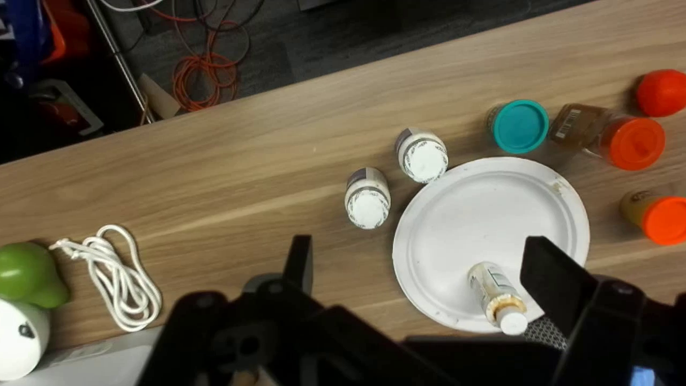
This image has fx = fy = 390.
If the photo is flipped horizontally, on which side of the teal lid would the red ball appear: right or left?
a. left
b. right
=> a
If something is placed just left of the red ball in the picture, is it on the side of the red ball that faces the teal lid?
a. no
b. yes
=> b
